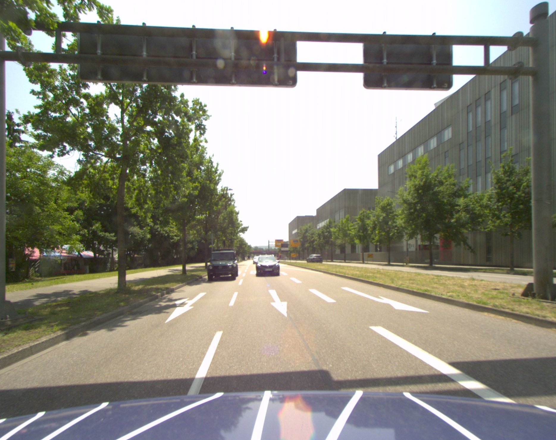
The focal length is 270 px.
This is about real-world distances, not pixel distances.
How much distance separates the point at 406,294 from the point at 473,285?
11.7 ft

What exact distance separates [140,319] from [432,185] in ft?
99.9

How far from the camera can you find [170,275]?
20.4 m

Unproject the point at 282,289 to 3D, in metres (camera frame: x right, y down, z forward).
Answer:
(0.19, 3.25, 12.30)

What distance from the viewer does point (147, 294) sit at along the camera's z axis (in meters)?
10.4

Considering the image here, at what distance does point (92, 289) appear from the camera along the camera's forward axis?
1233 cm

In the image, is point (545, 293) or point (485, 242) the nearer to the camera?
point (545, 293)

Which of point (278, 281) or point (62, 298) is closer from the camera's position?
point (62, 298)

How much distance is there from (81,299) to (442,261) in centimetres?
4388

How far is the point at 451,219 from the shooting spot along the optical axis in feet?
109

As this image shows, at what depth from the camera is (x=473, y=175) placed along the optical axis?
36.0m

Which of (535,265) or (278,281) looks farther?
(278,281)

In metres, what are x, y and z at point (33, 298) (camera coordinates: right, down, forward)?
(-9.25, 2.94, 9.53)

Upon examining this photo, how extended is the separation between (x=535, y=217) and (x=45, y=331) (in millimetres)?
11451

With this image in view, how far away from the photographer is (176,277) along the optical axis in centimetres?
1878

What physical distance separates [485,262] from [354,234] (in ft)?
76.1

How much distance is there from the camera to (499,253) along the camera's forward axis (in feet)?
102

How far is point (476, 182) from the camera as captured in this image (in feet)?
116

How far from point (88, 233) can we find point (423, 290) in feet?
92.6

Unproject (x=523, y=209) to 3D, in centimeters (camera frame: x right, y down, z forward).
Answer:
(1795, -61, 2088)

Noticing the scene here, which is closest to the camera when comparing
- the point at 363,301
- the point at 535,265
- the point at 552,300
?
the point at 552,300

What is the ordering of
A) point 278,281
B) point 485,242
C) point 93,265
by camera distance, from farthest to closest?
point 485,242
point 93,265
point 278,281

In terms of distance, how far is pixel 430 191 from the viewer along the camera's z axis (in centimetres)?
3062
